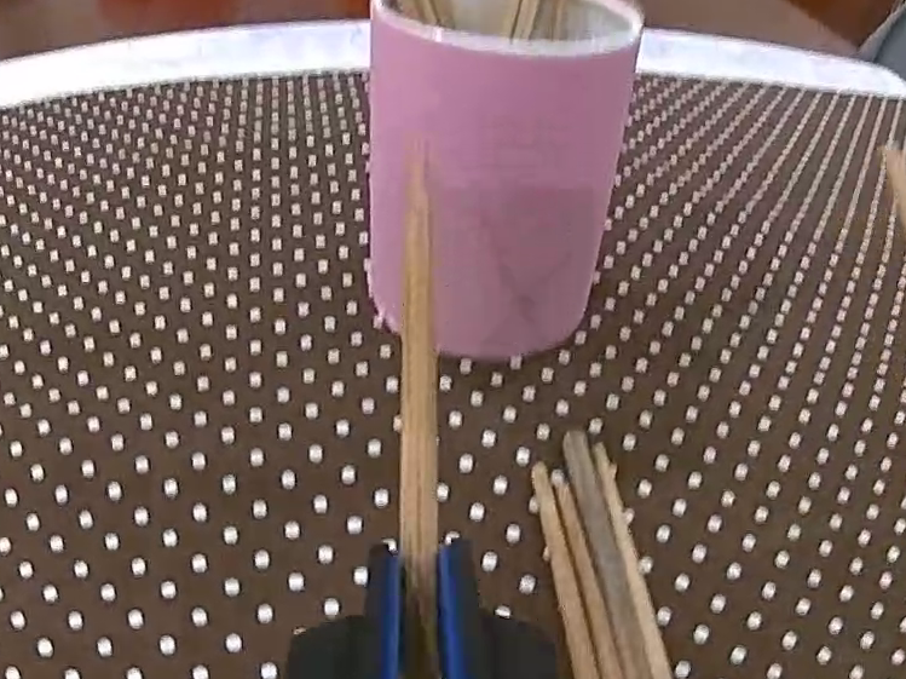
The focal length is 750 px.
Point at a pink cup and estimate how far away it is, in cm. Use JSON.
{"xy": [520, 124], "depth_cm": 18.5}
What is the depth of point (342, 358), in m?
0.242
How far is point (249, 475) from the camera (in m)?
0.208
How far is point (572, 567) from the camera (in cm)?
18.9
